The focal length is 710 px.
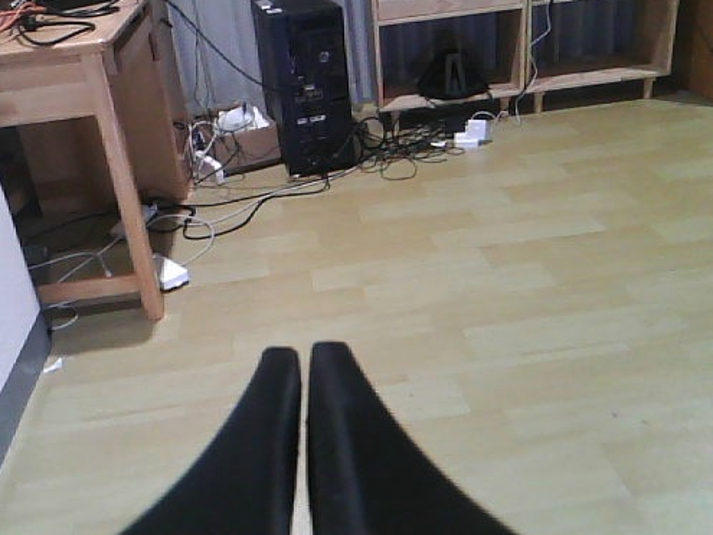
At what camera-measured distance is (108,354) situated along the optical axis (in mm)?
1710

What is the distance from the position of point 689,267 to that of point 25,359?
1.608 meters

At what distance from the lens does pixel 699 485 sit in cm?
127.1

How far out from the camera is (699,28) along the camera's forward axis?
287.2cm

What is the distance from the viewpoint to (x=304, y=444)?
0.116 meters

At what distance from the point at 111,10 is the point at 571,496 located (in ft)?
4.894

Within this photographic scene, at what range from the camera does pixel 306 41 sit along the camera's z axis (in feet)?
7.667

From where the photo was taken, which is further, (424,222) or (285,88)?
(285,88)

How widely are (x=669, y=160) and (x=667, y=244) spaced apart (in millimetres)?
598

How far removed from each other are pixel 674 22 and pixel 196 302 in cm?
219.4

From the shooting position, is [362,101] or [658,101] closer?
[658,101]

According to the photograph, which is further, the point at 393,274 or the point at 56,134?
the point at 56,134

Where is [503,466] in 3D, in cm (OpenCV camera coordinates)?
(25.9, 35.2, 132.9)

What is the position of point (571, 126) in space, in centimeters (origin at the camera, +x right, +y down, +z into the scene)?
(82.8, -54.9, 280.2)

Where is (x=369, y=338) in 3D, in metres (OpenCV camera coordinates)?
(0.030, 0.165, 1.691)

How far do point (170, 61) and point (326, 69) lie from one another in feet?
1.837

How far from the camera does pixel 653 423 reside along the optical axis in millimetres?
1402

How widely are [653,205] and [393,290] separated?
34.09 inches

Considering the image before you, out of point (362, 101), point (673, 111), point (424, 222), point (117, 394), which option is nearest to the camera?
point (117, 394)

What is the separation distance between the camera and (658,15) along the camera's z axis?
2894mm

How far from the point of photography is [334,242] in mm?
2116

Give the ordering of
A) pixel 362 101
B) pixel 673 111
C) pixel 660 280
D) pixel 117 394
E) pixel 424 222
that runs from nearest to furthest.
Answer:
pixel 117 394 → pixel 660 280 → pixel 424 222 → pixel 673 111 → pixel 362 101

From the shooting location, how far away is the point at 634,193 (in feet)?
7.374
